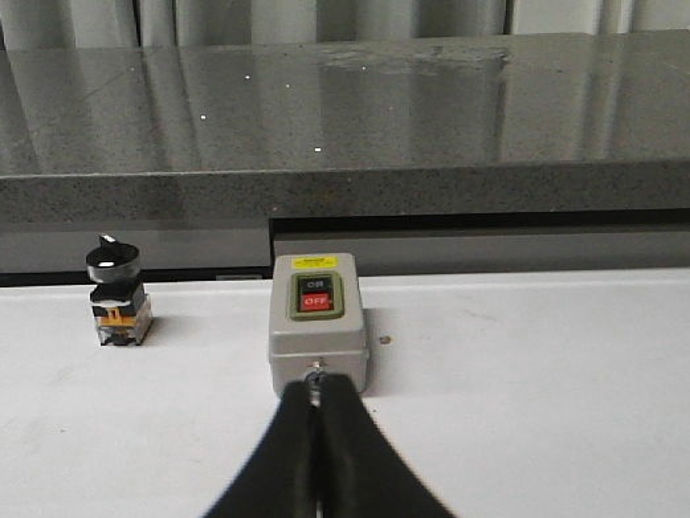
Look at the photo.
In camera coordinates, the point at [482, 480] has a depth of 34.3 cm.
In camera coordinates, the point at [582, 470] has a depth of 34.9 cm.
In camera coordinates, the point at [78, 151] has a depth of 53.9 cm.
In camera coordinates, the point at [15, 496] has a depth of 33.2 cm.
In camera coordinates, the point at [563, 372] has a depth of 42.3 cm.
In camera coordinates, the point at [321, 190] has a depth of 49.4 cm.
